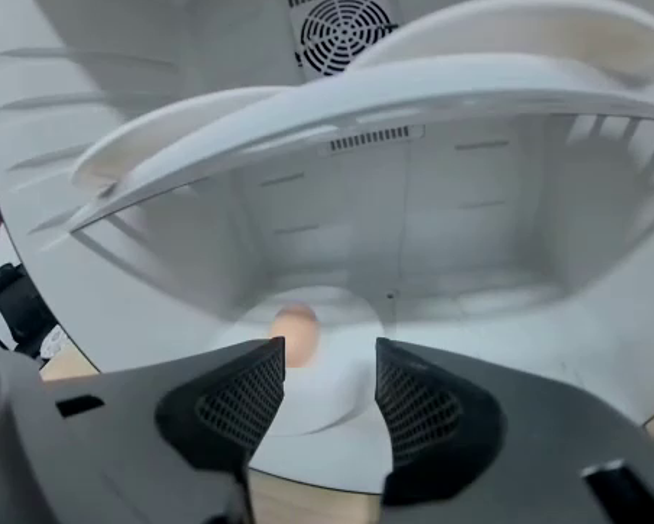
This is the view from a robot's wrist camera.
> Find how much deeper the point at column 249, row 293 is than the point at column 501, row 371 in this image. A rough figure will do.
~22 cm
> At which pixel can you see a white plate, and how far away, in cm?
column 330, row 365, 18 cm
